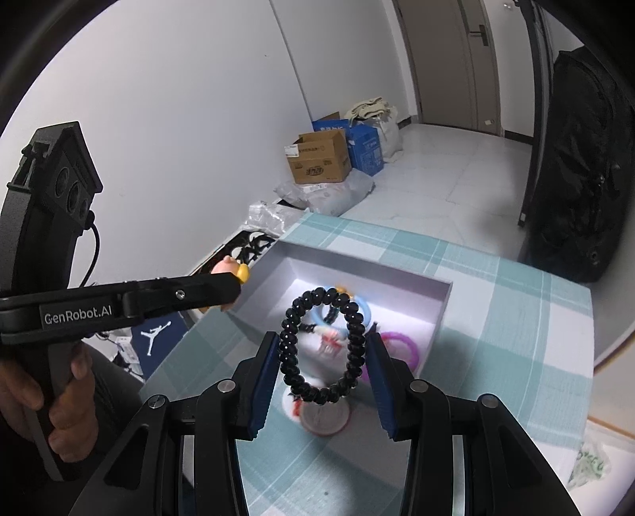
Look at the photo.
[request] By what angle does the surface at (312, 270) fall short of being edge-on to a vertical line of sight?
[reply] About 4 deg.
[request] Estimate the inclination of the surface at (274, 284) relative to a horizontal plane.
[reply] About 89 deg.
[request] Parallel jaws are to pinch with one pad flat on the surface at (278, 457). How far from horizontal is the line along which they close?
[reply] About 90 deg.
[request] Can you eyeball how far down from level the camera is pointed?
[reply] About 40 deg.
